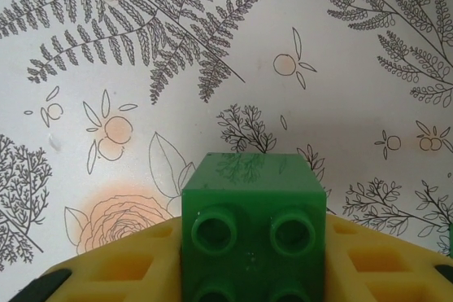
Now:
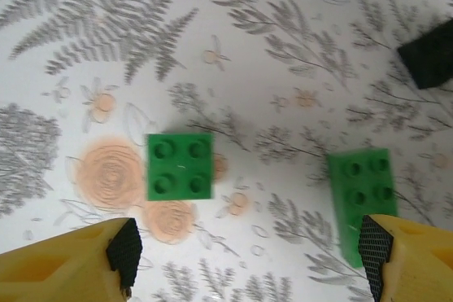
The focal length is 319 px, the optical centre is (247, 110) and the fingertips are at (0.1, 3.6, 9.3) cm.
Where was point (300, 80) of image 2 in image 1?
[426, 109]
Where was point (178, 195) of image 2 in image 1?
out of view
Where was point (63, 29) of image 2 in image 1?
[52, 9]
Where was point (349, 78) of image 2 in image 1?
out of view
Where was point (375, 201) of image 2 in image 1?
out of view
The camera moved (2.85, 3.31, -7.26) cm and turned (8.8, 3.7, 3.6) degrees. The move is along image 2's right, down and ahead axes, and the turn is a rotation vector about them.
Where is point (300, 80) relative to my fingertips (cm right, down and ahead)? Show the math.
Same point in image 1: (426, 109)
Lens distortion: small
Without the rotation = (426, 109) rotated by (-8.8, -3.7, -3.6) degrees = (402, 147)
Shift in x = 402 - 300 = 102 px
Pixels from centre = 402 - 247 = 155 px
Depth = (focal length * move right - pixels from centre * move ahead) / shift = (319 * 2.85 - 155 * (-7.26)) / 102 = (909.15 - (-1125.3)) / 102 = 2034.45 / 102 = 19.9 cm
Right of the camera = (x - centre x) * depth / focal length = (300 - 247) * 19.9 / 319 = 3.3 cm
Down from the camera = (y - centre y) * depth / focal length = (80 - 110) * 19.9 / 319 = -1.9 cm
Offset = (right, down, depth) - fingertips = (3.3, -1.9, 19.9) - (0.1, 3.6, 9.3) = (3.2, -5.5, 10.6) cm
Would the fingertips close on that exact spot? no
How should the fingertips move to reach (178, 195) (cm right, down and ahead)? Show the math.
Same point in image 1: out of view, so can't triangulate
Estimated depth ~ 14.9 cm
Right of the camera = (x - centre x) * depth / focal length = (178 - 247) * 14.9 / 319 = -3.2 cm
Down from the camera = (y - centre y) * depth / focal length = (195 - 110) * 14.9 / 319 = 4.0 cm
Offset = (right, down, depth) - fingertips = (-3.2, 4.0, 14.9) - (0.1, 3.6, 9.3) = (-3.3, 0.4, 5.6) cm
Would the fingertips close on that exact spot? no
